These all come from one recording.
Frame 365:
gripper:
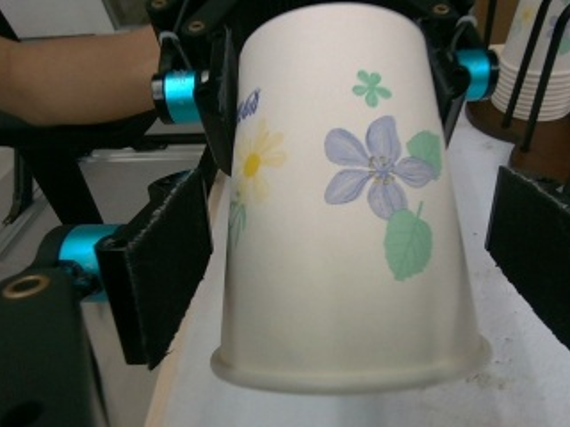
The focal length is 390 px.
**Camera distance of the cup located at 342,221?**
I'd say 3.4 inches.

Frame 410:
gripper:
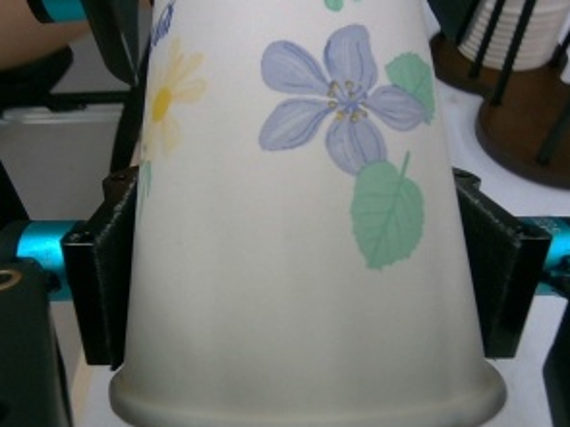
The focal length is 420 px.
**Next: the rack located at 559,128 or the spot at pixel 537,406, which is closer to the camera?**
The spot at pixel 537,406.

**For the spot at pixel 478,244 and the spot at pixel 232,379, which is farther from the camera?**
The farther one is the spot at pixel 478,244.

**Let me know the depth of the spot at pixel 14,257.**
It's roughly 3.1 inches from the lens.

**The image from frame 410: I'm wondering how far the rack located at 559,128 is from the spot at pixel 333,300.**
Straight line: 10.0 inches.

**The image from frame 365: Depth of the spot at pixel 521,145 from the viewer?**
It's roughly 12.2 inches from the lens.

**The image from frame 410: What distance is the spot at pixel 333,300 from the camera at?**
2.4 inches from the camera.

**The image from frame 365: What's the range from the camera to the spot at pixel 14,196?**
The depth is 62.9 inches.

